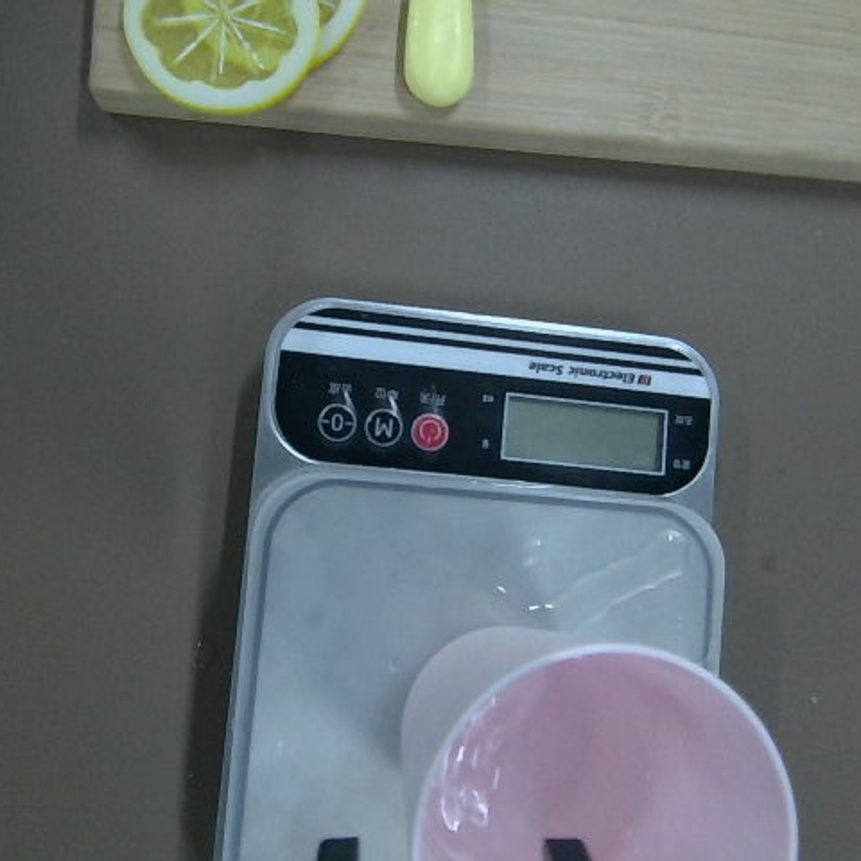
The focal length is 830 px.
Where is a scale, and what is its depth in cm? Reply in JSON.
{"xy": [469, 474], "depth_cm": 26.1}
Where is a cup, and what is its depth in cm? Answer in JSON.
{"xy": [612, 752], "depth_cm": 22.3}
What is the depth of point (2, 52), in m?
0.270
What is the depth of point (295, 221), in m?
0.279
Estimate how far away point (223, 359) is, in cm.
27.4
